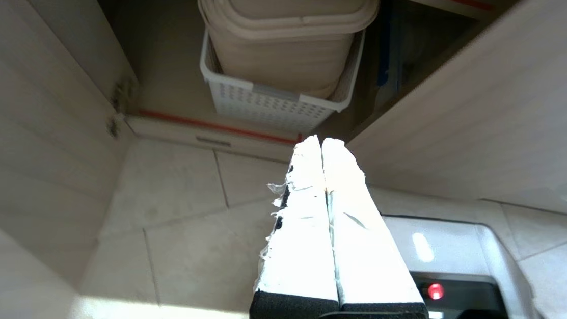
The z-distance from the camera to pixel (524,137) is 16.0 inches.
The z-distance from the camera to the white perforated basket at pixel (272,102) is 22.8 inches.
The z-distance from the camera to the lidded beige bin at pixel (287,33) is 17.3 inches.
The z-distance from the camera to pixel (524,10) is 8.6 inches.
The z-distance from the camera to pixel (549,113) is 13.3 inches.
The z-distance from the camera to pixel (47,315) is 20.4 inches.
